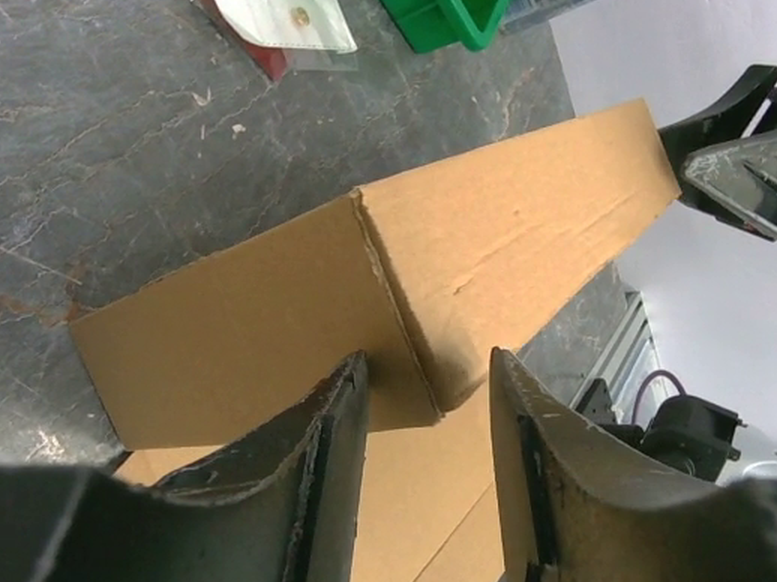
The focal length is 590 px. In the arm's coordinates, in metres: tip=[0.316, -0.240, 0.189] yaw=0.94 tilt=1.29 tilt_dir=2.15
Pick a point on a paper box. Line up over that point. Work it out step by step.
Paper box: at (447, 260)
Going straight down, the gripper lands at: (425, 361)
Offset right in the image: about 0.006 m
Offset up in the image: about 0.028 m
Image right, in the arm's axes = (cos(yaw), sin(yaw)) = (cos(0.94), sin(0.94)) = (0.590, 0.808)
Image up, in the arm's axes = (-sin(yaw), cos(yaw)) = (-0.808, 0.590)
Move = offset right * image right + offset up * image up = 0.006 * (0.590, 0.808) + 0.028 * (-0.808, 0.590) = (-0.019, 0.021) m
Target = tip + move = (0.316, -0.240) + (-0.019, 0.021) = (0.297, -0.219) m
Length of the move = sqrt((-0.019)^2 + 0.021^2) = 0.028 m
Lined up before moving (within 0.02 m)? 0.028 >= 0.02, so no
